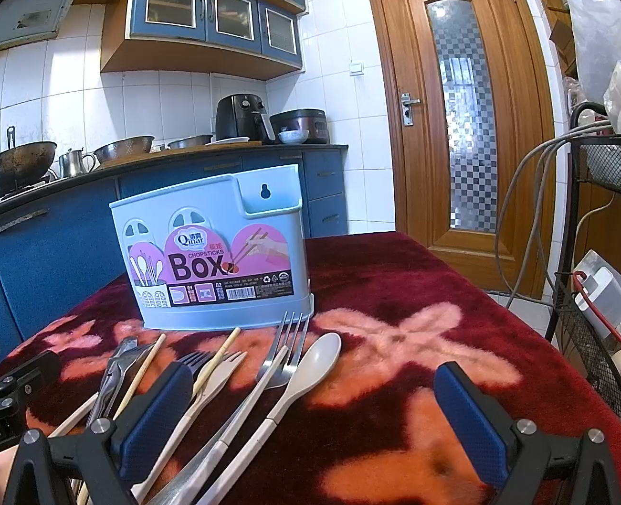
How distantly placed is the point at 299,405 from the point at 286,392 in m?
0.012

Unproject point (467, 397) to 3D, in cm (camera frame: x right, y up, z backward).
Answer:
(5.1, -4.5, -7.6)

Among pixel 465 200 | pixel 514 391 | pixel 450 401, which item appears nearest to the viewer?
pixel 450 401

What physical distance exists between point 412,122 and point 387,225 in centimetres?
60.1

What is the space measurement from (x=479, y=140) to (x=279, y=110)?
121.8 cm

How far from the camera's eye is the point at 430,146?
1.352 meters

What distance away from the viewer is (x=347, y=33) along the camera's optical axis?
135.2 centimetres

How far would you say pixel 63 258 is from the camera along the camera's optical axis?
520mm

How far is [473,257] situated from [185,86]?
175.2 centimetres

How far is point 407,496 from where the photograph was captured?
0.287 feet

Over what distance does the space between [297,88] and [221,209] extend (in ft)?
5.659

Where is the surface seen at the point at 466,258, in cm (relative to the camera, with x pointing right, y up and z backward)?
(82.6, -1.8, -140.0)

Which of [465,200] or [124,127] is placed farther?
[465,200]

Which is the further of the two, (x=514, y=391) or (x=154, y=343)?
(x=154, y=343)

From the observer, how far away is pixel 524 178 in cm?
111.9

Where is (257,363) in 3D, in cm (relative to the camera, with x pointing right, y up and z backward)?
(-4.0, -8.1, -20.3)

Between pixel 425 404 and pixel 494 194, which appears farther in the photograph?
pixel 494 194

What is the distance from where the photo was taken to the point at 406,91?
131.5 cm

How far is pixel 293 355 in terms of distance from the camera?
8.07 inches

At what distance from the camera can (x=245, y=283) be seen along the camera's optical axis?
258 mm

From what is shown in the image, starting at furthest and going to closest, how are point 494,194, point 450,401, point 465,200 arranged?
point 465,200 → point 494,194 → point 450,401

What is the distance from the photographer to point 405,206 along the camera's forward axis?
1.525m

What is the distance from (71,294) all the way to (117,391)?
58.3cm
